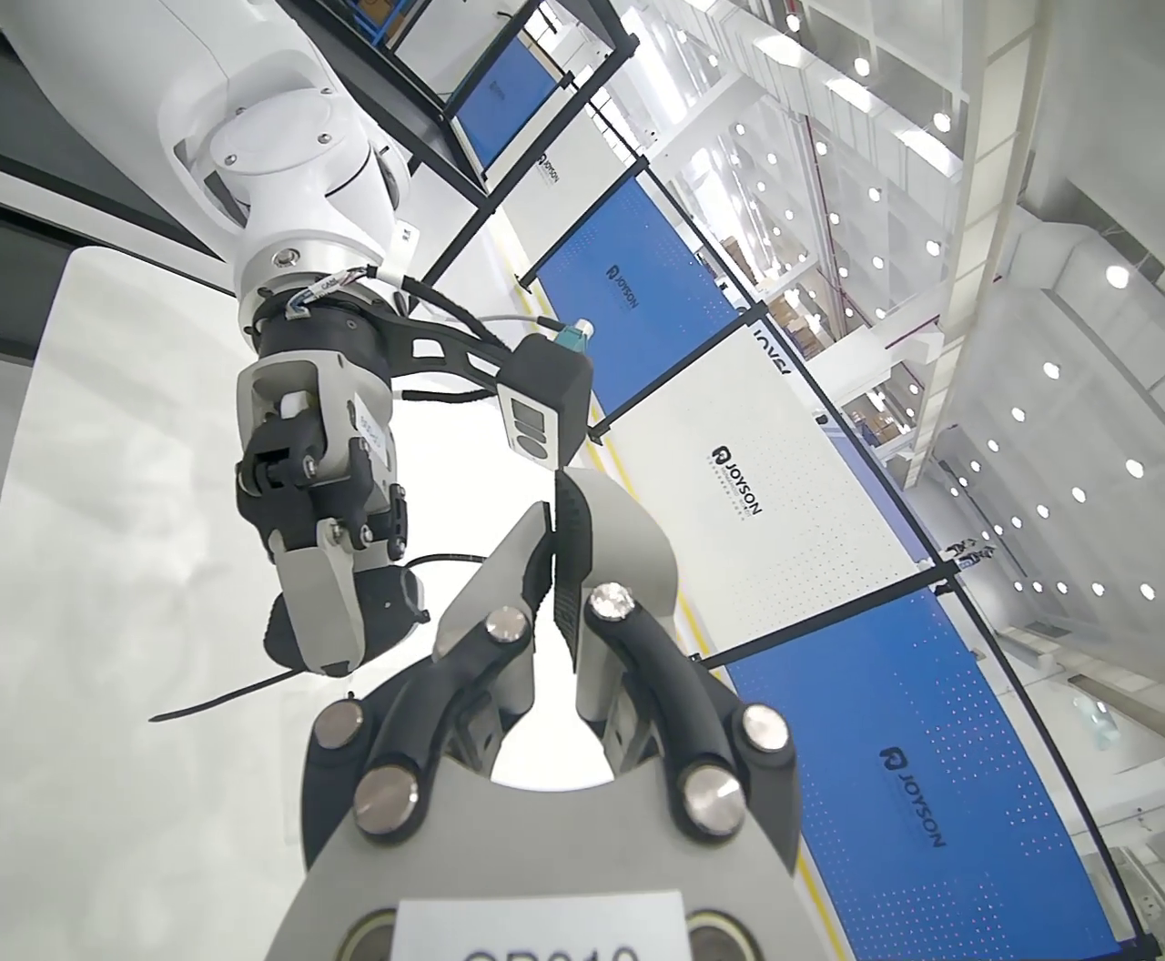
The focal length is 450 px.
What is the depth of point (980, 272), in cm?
282.3
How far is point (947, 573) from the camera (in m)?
1.090
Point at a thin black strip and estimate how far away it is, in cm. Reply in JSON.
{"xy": [637, 168], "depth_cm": 166.6}
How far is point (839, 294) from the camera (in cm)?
396.5
